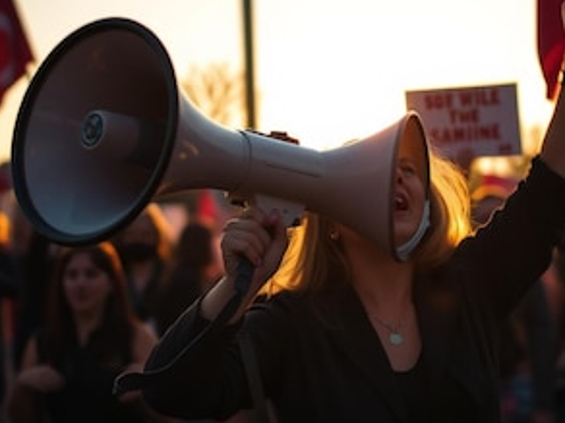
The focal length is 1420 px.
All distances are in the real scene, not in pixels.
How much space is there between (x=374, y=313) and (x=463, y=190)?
404mm

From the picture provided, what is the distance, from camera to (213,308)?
2565mm

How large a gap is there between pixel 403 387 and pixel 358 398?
10 centimetres

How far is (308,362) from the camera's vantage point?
279 cm

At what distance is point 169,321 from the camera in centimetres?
677

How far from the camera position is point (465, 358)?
2801 mm

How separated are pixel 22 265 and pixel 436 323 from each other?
5.56 metres

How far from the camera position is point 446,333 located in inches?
112

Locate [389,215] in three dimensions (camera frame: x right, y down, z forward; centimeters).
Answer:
(19, 1, 256)

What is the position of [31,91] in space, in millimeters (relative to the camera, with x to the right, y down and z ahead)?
(-452, -217, 2602)

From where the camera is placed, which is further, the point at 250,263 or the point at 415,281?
the point at 415,281

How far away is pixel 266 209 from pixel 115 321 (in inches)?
112

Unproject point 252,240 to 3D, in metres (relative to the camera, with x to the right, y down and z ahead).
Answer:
(-0.05, 0.05, 2.49)

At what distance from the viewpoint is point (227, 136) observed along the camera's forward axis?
247 cm

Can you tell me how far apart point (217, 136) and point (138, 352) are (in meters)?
2.89

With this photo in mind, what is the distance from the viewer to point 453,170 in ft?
10.2

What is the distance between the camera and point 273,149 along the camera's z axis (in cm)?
253

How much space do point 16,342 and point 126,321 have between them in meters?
2.15

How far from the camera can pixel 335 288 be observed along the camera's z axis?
292 cm
